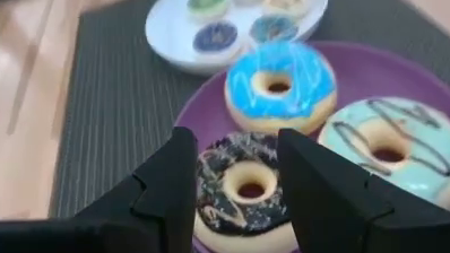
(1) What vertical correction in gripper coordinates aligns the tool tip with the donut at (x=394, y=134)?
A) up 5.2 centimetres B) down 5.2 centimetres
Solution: B
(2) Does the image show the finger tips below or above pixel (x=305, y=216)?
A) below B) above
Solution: B
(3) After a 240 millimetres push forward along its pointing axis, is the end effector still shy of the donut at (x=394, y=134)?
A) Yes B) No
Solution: B
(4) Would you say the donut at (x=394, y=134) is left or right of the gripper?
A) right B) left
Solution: A
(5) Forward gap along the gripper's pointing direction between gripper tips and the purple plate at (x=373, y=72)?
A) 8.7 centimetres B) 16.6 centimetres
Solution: B
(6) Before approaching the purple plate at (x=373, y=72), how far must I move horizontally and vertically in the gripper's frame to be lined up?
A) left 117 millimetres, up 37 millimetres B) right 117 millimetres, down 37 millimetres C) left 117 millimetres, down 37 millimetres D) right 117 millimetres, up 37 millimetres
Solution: B
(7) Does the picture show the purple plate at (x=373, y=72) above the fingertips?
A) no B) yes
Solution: B
